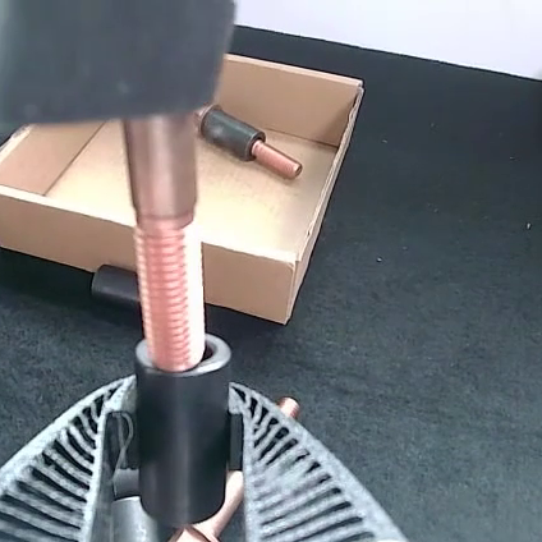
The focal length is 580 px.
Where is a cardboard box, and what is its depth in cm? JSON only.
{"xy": [263, 226], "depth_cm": 31.7}
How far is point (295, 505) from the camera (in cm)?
9.1
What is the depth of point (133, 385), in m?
0.121
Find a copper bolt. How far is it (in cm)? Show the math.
Position in the image: (270, 156)
Endpoints: (251, 147), (298, 173)
Size in pixels = √((298 - 251)² + (173 - 147)²) = 54 px
Real size ≈ 3.2 cm
Distance from the camera = focal length × real size / size in pixels = 580 × 3.2 / 54 = 34.4 cm
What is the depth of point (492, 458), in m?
0.231
